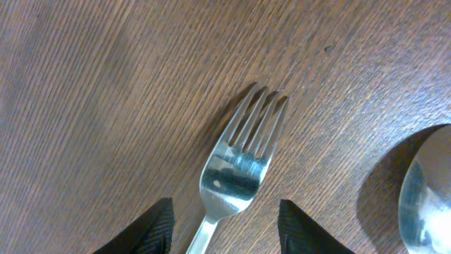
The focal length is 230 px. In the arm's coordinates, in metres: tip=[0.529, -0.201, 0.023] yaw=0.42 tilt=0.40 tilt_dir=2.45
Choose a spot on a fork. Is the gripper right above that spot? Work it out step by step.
Fork: pixel (234, 172)
Going straight down, the gripper lands at: (231, 191)
Offset right in the image ≈ 0.001 m
Offset up in the image ≈ 0.009 m
Image right, in the arm's axes = (cos(yaw), sin(yaw)) = (cos(0.42), sin(0.42)) = (0.913, 0.408)
Image up, in the arm's axes = (-sin(yaw), cos(yaw)) = (-0.408, 0.913)
Move = offset right · image right + offset up · image up = 0.001 · (0.913, 0.408) + 0.009 · (-0.408, 0.913) = (-0.003, 0.009) m
Goal = tip + move = (0.529, -0.201) + (-0.003, 0.009) = (0.526, -0.192) m
Length of the move = √((-0.003)² + 0.009²) = 0.009 m
Lined up (within 0.02 m)? 0.009 < 0.02, so yes
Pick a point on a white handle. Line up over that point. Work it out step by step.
White handle: pixel (202, 237)
Going straight down, the gripper lands at: (231, 191)
Offset right in the image ≈ -0.017 m
Offset up in the image ≈ -0.029 m
Image right, in the arm's axes = (cos(yaw), sin(yaw)) = (cos(0.42), sin(0.42)) = (0.913, 0.408)
Image up, in the arm's axes = (-sin(yaw), cos(yaw)) = (-0.408, 0.913)
Move = offset right · image right + offset up · image up = -0.017 · (0.913, 0.408) + (-0.029) · (-0.408, 0.913) = (-0.004, -0.033) m
Goal = tip + move = (0.529, -0.201) + (-0.004, -0.033) = (0.525, -0.234) m
Length of the move = √((-0.004)² + (-0.033)²) = 0.033 m
Already lined up (within 0.02 m)? 0.033 ≥ 0.02, so no
